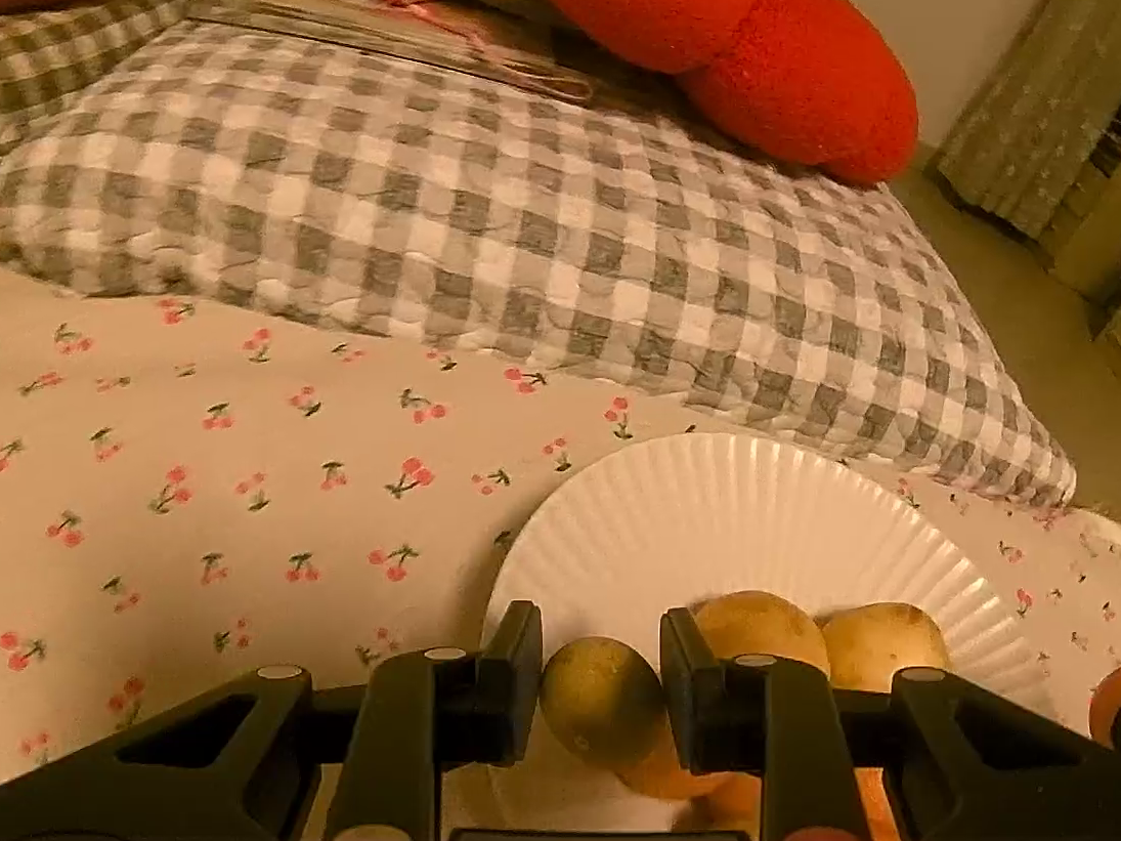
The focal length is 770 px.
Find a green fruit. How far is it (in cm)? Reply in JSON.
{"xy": [601, 692], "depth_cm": 13.6}
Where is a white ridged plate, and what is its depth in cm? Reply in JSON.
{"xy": [681, 521], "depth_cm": 25.9}
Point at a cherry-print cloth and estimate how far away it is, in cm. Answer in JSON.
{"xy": [78, 512], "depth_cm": 21.4}
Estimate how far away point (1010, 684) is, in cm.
25.1
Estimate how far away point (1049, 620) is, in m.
0.349
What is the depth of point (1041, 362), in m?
1.548
